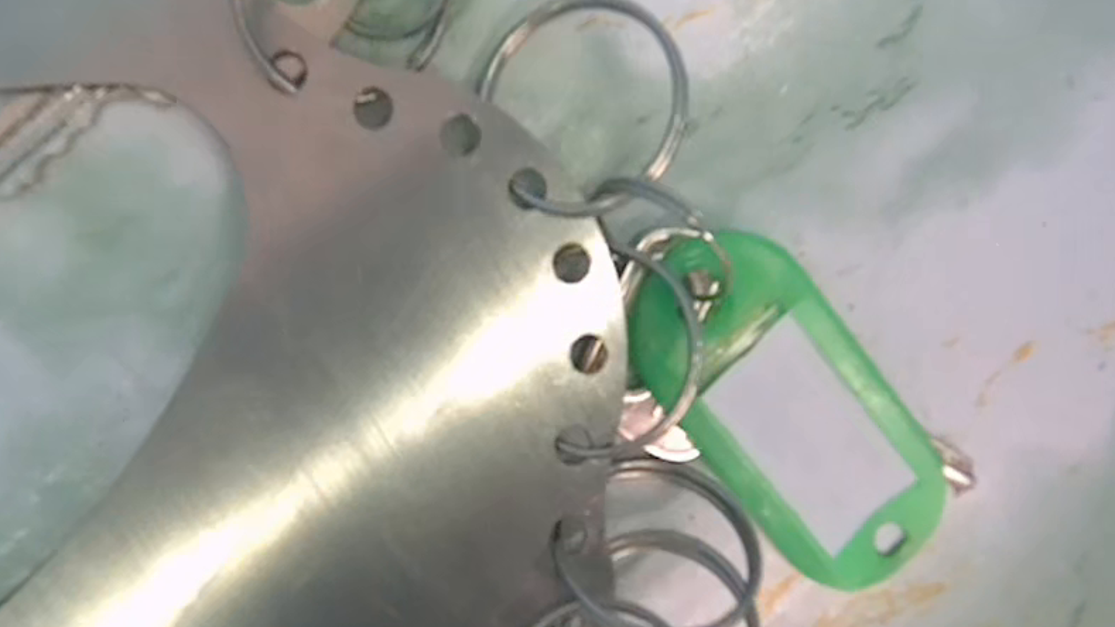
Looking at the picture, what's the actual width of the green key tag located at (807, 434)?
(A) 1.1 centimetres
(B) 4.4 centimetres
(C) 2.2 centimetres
(C) 2.2 centimetres
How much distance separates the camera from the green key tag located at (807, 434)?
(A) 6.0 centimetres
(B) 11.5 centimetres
(B) 11.5 centimetres
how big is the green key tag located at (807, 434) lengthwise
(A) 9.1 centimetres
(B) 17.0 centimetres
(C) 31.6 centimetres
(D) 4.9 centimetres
(D) 4.9 centimetres
